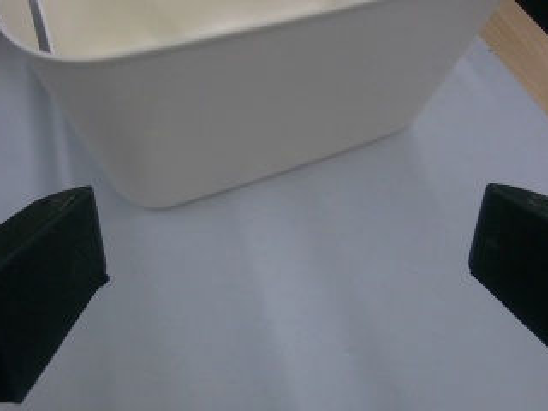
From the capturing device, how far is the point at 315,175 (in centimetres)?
28.3

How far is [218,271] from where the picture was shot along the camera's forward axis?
24.5cm

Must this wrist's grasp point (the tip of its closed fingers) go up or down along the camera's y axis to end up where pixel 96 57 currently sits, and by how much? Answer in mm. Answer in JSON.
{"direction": "up", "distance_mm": 61}

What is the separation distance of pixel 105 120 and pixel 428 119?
26.0cm

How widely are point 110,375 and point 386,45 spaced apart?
235 mm

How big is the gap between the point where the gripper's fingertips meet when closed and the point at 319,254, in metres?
0.15

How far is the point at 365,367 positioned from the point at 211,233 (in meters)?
0.13

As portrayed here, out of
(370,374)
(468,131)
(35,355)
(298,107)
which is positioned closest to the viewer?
(35,355)

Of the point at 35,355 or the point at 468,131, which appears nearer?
the point at 35,355

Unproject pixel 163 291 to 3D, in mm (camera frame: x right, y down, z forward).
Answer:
(-71, 56, 236)

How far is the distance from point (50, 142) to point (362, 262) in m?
0.25

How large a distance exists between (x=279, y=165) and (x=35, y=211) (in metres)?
0.20

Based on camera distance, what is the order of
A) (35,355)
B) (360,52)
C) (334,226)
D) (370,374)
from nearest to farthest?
(35,355) → (360,52) → (370,374) → (334,226)

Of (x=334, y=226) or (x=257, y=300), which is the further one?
(x=334, y=226)

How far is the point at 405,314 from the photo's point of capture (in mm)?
242

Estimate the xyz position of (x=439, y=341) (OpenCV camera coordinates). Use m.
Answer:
(0.103, 0.085, 0.235)

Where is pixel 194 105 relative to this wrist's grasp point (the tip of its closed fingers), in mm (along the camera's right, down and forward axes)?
(-41, -54, 56)

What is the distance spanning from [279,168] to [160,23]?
0.17m

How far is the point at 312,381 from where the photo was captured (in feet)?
0.72

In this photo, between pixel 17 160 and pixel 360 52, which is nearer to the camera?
pixel 360 52

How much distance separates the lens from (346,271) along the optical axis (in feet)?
0.82

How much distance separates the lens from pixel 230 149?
21.5 centimetres

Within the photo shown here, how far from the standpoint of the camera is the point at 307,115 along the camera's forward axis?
21.6 cm

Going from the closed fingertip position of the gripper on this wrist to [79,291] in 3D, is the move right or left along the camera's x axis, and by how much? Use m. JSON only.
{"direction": "left", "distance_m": 0.046}

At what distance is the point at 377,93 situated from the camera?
0.23 meters

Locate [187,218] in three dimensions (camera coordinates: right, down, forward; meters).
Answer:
(-0.061, 0.009, 0.260)

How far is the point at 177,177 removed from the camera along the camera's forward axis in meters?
0.22
